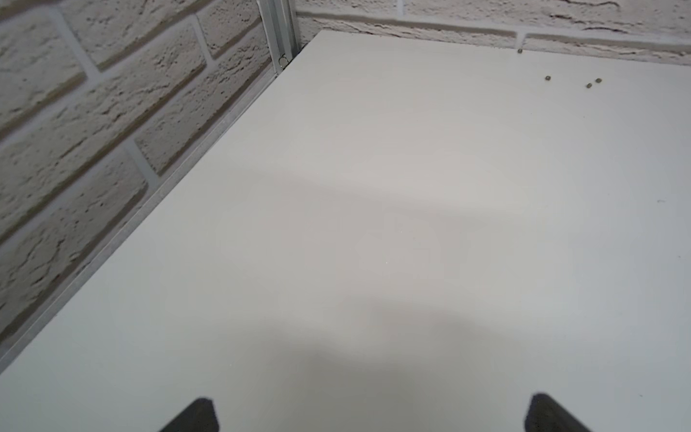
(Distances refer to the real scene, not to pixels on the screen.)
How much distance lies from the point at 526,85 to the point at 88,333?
39.1 cm

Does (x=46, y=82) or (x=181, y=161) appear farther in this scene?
(x=181, y=161)

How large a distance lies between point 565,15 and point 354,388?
0.399 m

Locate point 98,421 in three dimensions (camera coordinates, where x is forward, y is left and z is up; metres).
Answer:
(0.168, 0.118, -0.092)

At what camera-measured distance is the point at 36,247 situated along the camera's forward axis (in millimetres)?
243

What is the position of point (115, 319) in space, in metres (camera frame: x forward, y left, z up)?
(0.203, 0.132, -0.057)

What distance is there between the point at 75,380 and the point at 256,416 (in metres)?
0.101

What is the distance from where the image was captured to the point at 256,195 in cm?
25.4

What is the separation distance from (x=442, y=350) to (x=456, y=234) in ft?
0.239

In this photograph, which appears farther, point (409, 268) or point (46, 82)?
point (46, 82)

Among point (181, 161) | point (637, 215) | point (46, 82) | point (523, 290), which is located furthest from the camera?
point (181, 161)

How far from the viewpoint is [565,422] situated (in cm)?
7.3

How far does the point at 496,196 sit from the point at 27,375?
29.2 cm

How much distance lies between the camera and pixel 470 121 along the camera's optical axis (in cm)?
28.1

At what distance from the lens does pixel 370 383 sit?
0.524ft

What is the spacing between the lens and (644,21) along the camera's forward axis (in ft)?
1.009

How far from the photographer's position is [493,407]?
0.145 metres

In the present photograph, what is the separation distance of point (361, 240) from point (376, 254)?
0.014 m

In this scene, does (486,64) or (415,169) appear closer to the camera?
(415,169)

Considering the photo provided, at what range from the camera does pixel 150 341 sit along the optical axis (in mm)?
190

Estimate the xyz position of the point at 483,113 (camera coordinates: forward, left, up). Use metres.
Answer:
(0.288, -0.127, 0.088)

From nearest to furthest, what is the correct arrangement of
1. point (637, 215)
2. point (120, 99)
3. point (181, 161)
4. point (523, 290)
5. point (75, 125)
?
point (523, 290) → point (637, 215) → point (75, 125) → point (120, 99) → point (181, 161)

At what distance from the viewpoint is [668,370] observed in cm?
14.4
